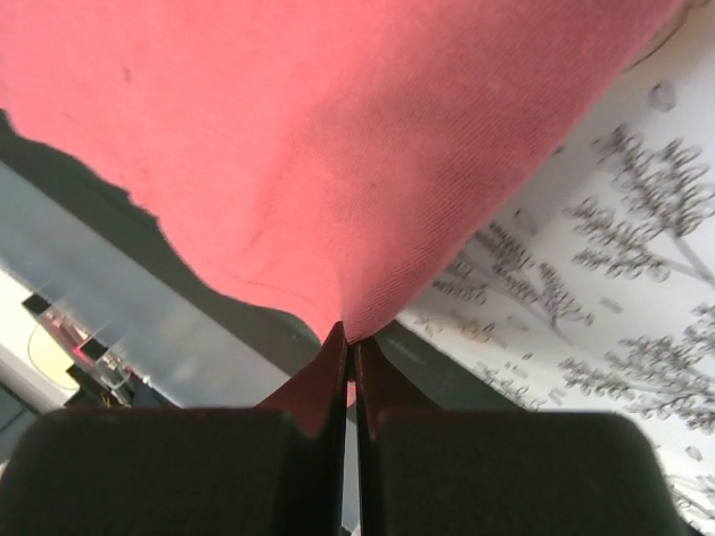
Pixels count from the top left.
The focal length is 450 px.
How far does the surface at (665, 281) sit from the surface at (677, 159)? Answer in a sentence.
=> The surface at (665, 281) lies at a distance from the surface at (677, 159) of about 3 cm.
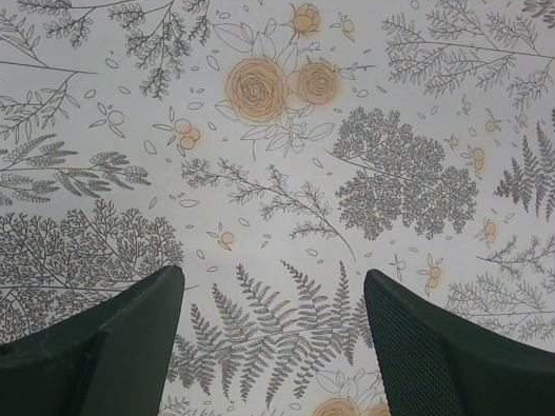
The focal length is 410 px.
How far does the surface at (235, 363) sit from the surface at (306, 229)? Answer in a sentence.
=> The surface at (235, 363) lies at a distance from the surface at (306, 229) of about 10 cm.
